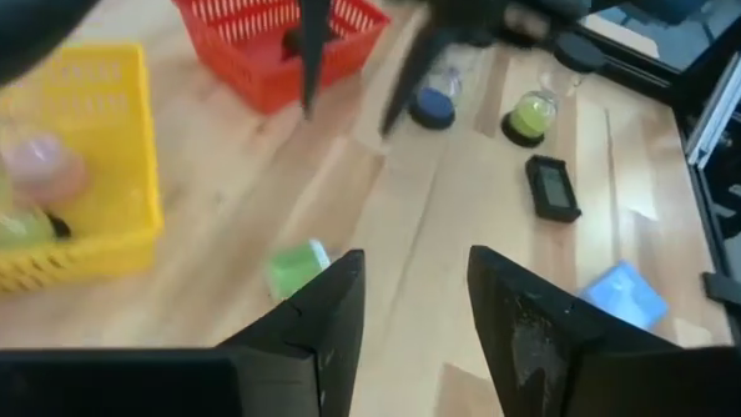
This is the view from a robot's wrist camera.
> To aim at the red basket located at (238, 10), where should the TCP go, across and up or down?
left by 0.141 m, then up by 0.089 m
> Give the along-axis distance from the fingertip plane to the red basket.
0.296 m
